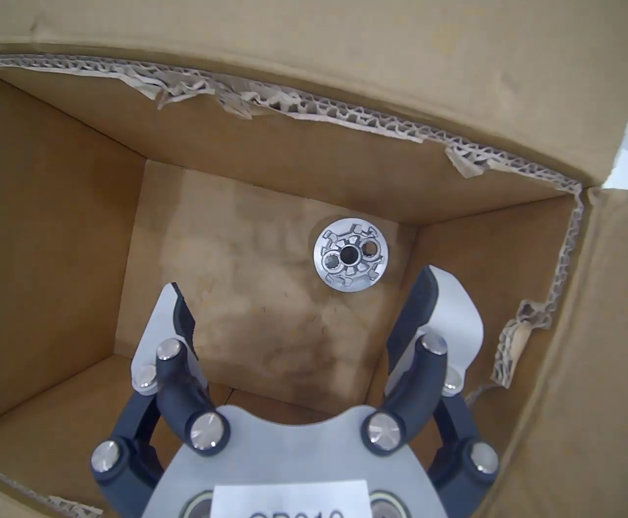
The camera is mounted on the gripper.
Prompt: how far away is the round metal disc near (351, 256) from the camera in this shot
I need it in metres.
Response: About 0.189 m.

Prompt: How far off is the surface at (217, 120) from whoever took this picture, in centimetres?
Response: The depth is 11.7 cm.

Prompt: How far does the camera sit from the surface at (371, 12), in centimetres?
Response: Close to 7.4 cm.

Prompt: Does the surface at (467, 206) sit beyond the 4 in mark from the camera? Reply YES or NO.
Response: YES.

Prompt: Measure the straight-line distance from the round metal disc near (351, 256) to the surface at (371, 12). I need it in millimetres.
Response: They're about 142 mm apart.

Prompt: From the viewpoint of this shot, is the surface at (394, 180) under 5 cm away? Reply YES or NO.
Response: NO.

